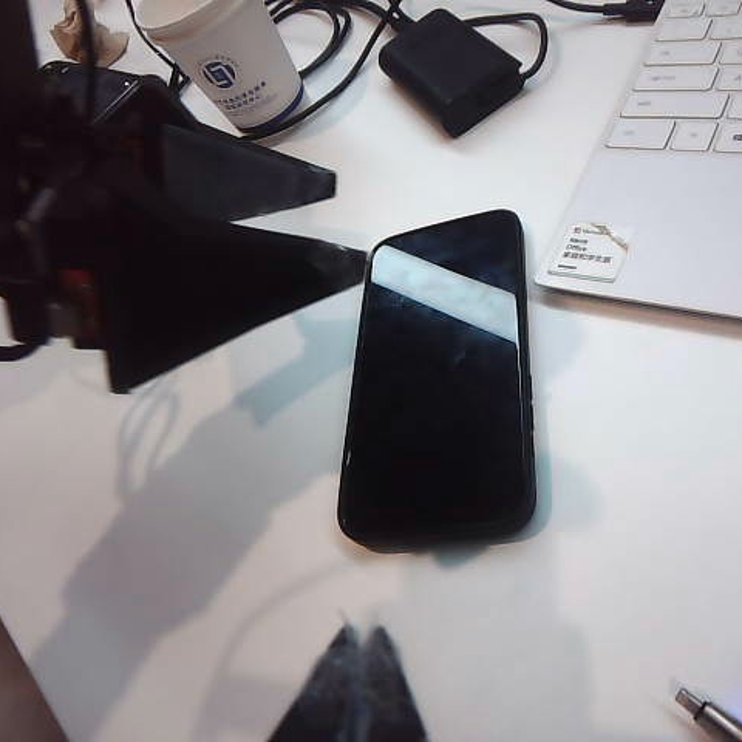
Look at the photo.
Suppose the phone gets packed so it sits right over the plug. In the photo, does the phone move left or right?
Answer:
right
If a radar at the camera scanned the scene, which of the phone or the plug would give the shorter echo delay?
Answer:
the plug
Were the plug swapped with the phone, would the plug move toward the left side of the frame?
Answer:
yes
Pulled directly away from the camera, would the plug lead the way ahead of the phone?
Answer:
no
